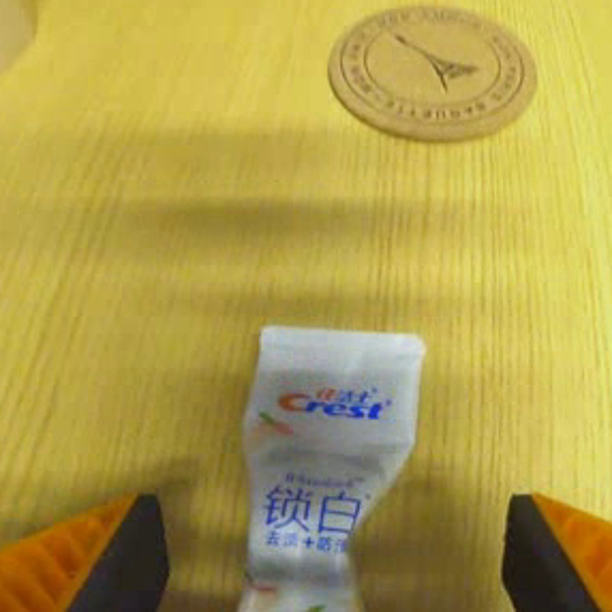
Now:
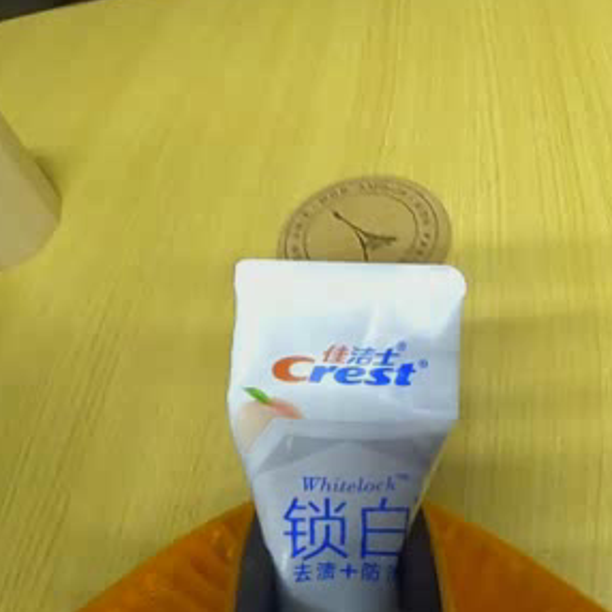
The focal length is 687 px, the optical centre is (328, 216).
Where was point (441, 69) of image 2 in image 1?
out of view
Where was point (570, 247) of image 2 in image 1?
out of view
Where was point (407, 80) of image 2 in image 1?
out of view
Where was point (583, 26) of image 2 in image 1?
out of view
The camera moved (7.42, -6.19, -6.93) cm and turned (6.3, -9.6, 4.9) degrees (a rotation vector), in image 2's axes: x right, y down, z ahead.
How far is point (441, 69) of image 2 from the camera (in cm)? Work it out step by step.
In image 1: out of view, so can't triangulate
Depth by eye ≈ 46.6 cm
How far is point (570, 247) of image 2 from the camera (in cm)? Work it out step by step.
In image 1: out of view, so can't triangulate
Depth by eye ≈ 33.2 cm
